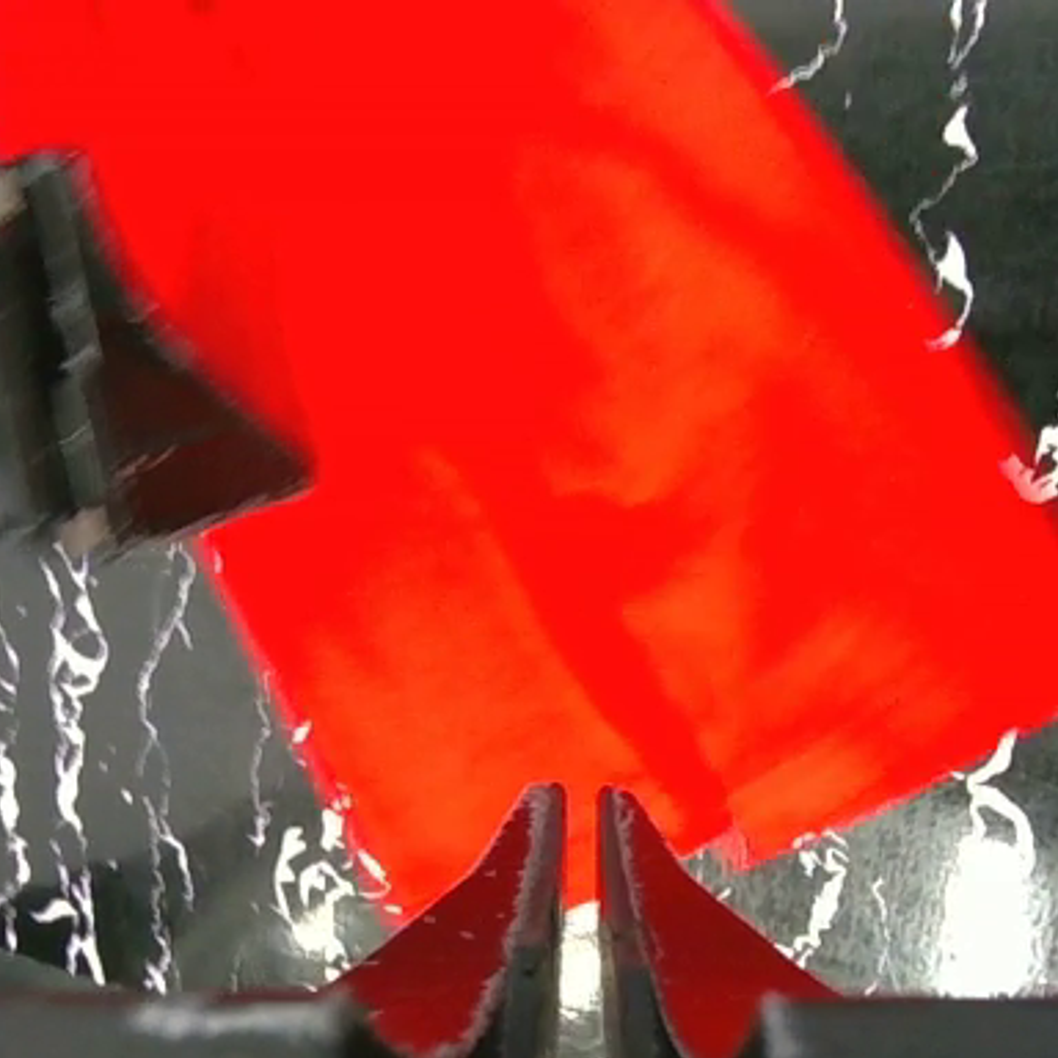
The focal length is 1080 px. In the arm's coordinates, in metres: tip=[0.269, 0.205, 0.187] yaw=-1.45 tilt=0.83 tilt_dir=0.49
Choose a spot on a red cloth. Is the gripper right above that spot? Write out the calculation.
Red cloth: at (662, 522)
Going straight down, the gripper lands at: (811, 678)
Offset right in the image ≈ -0.043 m
Offset up in the image ≈ 0.044 m
Image right, in the arm's axes = (cos(yaw), sin(yaw)) = (cos(-1.45), sin(-1.45)) = (0.121, -0.993)
Image up, in the arm's axes = (-sin(yaw), cos(yaw)) = (0.993, 0.121)
Move = offset right × image right + offset up × image up = -0.043 × (0.121, -0.993) + 0.044 × (0.993, 0.121) = (0.038, 0.048) m
New position = tip + move = (0.269, 0.205) + (0.038, 0.048) = (0.307, 0.253) m
Length of the move = √(0.038² + 0.048²) = 0.061 m
Lined up (within 0.02 m)? 0.061 ≥ 0.02, so no
